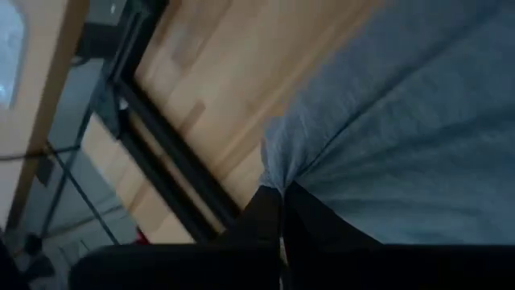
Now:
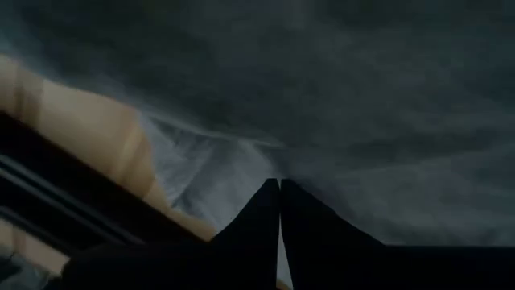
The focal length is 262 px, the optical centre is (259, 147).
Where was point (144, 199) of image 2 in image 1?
[222, 184]
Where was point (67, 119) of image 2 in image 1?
[202, 135]
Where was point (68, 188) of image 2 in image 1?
[191, 168]
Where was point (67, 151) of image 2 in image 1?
[194, 151]
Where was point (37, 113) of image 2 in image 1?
[189, 130]
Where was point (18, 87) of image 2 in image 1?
[188, 118]
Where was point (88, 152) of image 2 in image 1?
[204, 153]
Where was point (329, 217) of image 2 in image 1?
on the gripper
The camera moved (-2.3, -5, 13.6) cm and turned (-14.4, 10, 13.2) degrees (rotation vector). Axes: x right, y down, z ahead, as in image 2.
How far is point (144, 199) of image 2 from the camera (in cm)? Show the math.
In image 1: (222, 184)
Lens distortion: small
Corrected for the turn = (222, 184) rotated by (14.4, -10, -13.2) degrees = (177, 132)
Shift in y = 132 - 199 = -67 px
Pixels from centre = 132 - 147 = -15 px
Depth = (focal length * move down - pixels from centre * move ahead) / shift = (262 * (-5) - (-15) * 13.6) / (-67) = (-1310 - (-204)) / (-67) = -1106 / (-67) = 16.5 cm
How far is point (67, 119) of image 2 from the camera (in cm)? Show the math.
In image 1: (202, 135)
Lens distortion: small
Corrected for the turn = (202, 135) rotated by (14.4, -10, -13.2) degrees = (139, 85)
Shift in x = 139 - 67 = 72 px
Pixels from centre = 139 - 259 = -120 px
Depth = (focal length * move right - pixels from centre * move ahead) / shift = (262 * (-2.3) - (-120) * 13.6) / 72 = (-602.6 - (-1632)) / 72 = 1029.4 / 72 = 14.3 cm
